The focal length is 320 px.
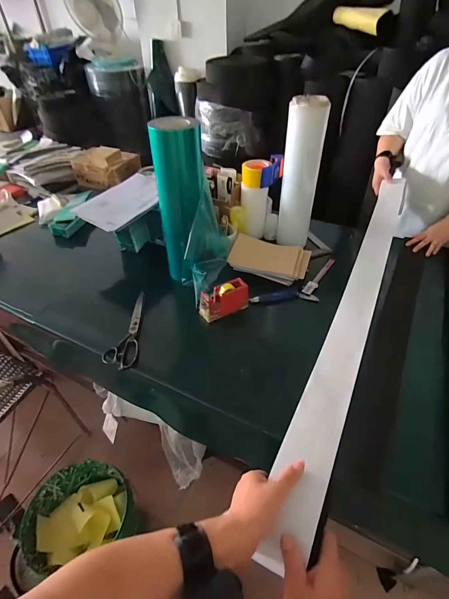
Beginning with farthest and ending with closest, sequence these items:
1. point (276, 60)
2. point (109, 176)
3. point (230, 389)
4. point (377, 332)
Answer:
point (276, 60) > point (109, 176) > point (230, 389) > point (377, 332)

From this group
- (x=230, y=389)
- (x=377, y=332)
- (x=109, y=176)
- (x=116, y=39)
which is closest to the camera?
(x=377, y=332)

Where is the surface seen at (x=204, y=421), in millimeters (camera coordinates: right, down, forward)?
(-64, 388, 1021)

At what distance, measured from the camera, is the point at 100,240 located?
1326mm

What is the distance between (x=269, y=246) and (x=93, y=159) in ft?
2.720

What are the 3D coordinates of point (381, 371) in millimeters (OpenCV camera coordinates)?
(479, 220, 982)

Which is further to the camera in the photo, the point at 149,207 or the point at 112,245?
the point at 112,245

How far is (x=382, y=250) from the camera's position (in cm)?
92.0

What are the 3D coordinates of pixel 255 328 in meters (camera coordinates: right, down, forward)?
(0.115, 0.105, 1.176)

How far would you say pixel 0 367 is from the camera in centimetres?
128.5

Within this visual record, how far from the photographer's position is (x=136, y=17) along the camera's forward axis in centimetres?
210.2

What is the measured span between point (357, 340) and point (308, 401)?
199mm

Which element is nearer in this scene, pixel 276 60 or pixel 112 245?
pixel 112 245

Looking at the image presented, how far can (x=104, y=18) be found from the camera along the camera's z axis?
2.133 meters

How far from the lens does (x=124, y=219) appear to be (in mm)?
956

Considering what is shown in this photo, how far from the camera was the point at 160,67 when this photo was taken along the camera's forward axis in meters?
2.200

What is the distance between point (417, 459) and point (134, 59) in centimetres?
284.1

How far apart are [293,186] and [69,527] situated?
1225mm

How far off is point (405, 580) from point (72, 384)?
1337 mm

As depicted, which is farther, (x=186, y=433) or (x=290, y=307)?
(x=290, y=307)

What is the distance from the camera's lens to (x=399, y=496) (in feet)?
2.956

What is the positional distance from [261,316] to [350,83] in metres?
1.176

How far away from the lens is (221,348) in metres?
1.142
